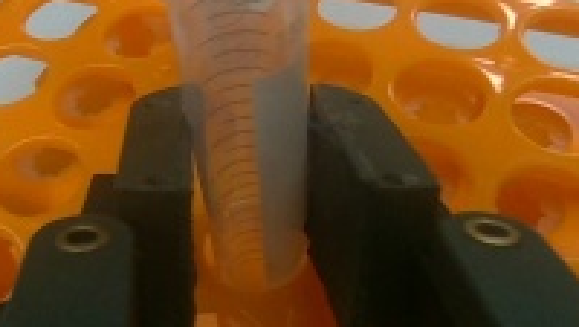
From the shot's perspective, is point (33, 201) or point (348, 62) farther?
point (348, 62)

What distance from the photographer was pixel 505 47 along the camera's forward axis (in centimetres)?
13.9

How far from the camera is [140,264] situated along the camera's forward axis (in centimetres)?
7.2

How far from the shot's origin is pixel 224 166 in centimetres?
8.4

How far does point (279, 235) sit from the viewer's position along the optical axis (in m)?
0.092

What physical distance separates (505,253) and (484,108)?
0.060 metres

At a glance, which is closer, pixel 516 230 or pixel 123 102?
pixel 516 230

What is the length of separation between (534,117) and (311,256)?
0.200ft

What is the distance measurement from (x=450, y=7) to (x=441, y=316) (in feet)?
0.297

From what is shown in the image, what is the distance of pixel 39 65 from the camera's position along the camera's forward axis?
0.463 feet

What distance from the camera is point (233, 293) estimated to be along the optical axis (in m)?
0.095

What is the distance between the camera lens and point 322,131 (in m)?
0.090

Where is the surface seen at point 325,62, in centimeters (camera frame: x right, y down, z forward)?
(0.7, -2.2, 13.7)

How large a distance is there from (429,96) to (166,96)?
0.059 metres

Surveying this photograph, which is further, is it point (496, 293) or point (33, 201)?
point (33, 201)

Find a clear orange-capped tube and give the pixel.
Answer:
(238, 18)

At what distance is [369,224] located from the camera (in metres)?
0.077

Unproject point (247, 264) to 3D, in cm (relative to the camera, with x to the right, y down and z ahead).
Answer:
(-0.6, 1.5, 9.3)
